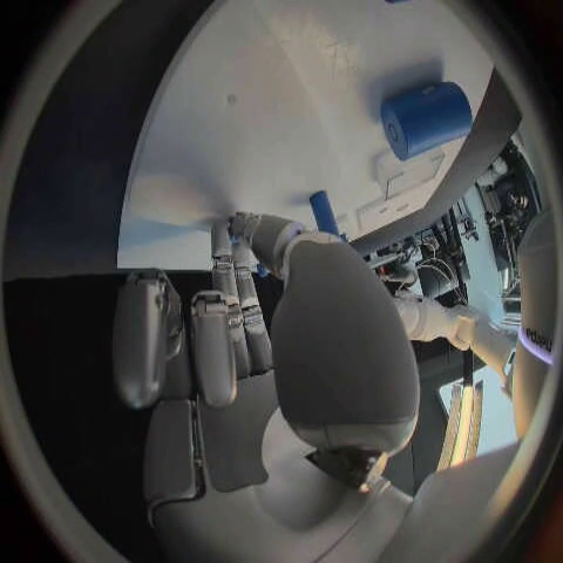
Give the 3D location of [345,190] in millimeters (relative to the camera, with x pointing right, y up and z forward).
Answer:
(74, 79, 155)

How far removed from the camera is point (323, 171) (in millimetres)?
122

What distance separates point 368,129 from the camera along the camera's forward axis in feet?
0.274

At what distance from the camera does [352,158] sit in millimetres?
112

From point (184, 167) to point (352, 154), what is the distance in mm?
125

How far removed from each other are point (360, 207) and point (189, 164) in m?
0.206

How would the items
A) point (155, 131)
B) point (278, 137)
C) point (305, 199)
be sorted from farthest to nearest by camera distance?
1. point (305, 199)
2. point (278, 137)
3. point (155, 131)

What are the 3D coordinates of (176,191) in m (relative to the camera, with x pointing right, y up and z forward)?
(-0.072, 0.050, 0.092)

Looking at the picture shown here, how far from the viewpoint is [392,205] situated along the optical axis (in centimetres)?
20.1

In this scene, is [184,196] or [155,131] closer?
[155,131]

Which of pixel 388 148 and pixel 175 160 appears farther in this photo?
pixel 388 148

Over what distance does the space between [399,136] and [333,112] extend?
0.154 feet

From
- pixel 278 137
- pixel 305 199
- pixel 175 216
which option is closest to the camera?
pixel 278 137

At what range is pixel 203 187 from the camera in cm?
10.0

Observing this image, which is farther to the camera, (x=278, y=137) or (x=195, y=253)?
(x=195, y=253)

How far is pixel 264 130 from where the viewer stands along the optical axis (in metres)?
0.077

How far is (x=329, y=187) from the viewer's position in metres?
0.145

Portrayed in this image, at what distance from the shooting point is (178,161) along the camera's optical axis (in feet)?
0.240

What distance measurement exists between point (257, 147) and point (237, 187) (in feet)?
0.111

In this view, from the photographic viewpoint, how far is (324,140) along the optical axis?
0.302ft

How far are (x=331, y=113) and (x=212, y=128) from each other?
7.0 centimetres

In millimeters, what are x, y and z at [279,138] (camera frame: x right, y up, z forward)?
(1, 71, 85)

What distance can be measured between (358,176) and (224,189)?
12.7 centimetres
